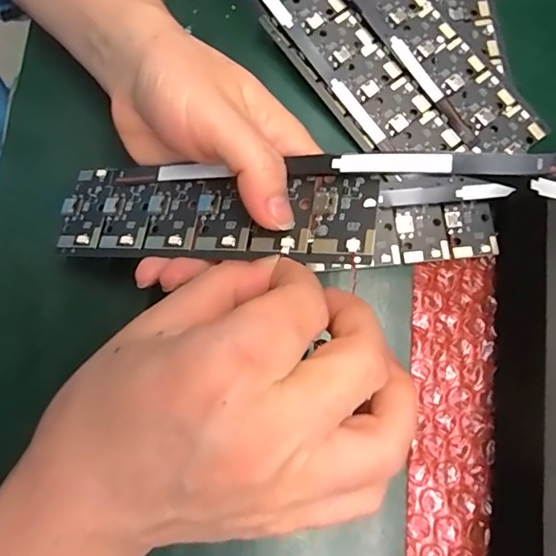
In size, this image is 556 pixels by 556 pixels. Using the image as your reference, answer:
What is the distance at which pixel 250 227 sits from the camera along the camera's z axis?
0.167 meters

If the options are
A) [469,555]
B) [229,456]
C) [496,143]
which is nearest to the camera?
[229,456]

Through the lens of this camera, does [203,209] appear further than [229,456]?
Yes

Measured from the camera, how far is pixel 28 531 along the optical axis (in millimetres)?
113

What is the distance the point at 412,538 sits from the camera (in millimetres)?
184

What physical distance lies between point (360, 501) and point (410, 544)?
8.2 cm

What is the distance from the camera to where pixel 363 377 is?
0.359 feet

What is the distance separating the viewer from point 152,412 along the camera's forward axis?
10.1cm

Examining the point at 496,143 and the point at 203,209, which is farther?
the point at 496,143

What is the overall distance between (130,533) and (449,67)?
23.7cm

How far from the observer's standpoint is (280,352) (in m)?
0.107

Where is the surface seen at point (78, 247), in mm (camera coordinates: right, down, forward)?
(-82, -13, 192)

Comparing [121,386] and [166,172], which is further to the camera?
[166,172]

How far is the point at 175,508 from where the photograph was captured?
0.357ft

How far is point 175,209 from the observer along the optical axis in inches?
7.12

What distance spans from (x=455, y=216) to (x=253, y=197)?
0.108 meters

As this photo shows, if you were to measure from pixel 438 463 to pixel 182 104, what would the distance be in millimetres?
168

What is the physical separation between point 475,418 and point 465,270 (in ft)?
0.209

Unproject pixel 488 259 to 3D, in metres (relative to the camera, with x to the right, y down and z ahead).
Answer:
(0.095, -0.009, 0.210)

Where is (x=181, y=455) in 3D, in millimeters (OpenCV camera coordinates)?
(-21, 38, 100)

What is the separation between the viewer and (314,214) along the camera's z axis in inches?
6.30

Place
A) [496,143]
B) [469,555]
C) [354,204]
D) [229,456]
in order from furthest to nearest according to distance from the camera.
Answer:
1. [496,143]
2. [469,555]
3. [354,204]
4. [229,456]

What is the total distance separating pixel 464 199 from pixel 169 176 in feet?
0.432
